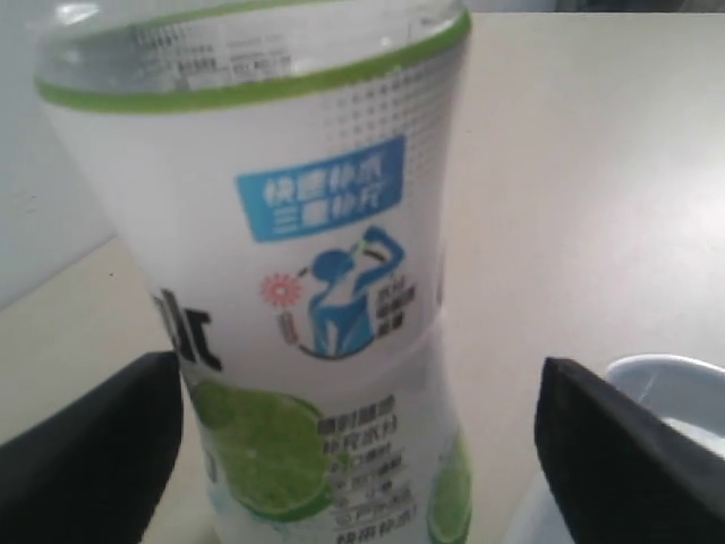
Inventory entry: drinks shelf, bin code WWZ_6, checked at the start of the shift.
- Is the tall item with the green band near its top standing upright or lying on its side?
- It is standing upright.
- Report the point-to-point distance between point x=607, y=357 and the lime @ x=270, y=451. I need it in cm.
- about 15.0 centimetres
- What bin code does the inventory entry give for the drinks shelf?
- Bin code WWZ_6
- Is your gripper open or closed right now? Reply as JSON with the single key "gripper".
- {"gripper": "open"}
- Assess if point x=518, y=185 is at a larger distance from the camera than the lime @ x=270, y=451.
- yep
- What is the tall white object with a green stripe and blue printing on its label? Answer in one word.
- Bottle
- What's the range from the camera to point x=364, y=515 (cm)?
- about 11.8 centimetres
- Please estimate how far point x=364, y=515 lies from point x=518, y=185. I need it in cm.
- about 24.7 centimetres
